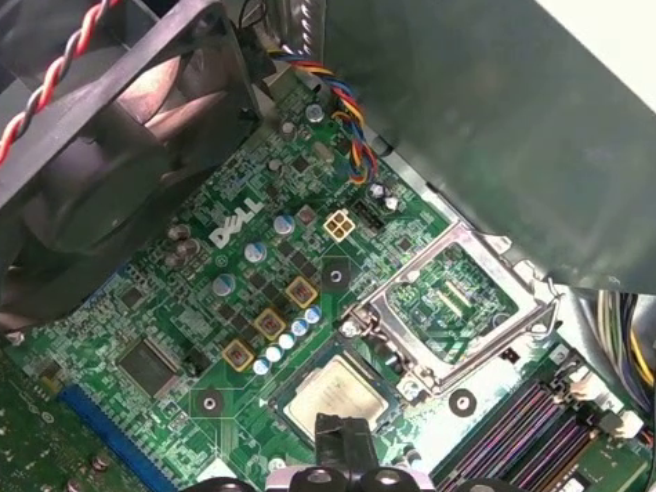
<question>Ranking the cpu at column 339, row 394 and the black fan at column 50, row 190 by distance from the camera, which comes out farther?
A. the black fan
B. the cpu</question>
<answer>B</answer>
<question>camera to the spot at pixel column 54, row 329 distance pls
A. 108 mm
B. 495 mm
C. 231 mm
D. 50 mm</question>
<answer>C</answer>
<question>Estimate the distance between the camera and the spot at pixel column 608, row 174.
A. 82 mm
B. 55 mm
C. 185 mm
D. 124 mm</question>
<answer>D</answer>
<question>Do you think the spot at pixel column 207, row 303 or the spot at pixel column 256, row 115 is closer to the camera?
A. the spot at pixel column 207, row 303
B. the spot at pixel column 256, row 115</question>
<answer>B</answer>
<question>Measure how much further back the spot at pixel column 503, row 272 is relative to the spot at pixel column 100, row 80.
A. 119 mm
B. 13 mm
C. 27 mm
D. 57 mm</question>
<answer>A</answer>
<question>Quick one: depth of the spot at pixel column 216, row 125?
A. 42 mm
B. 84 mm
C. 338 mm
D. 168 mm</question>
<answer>D</answer>
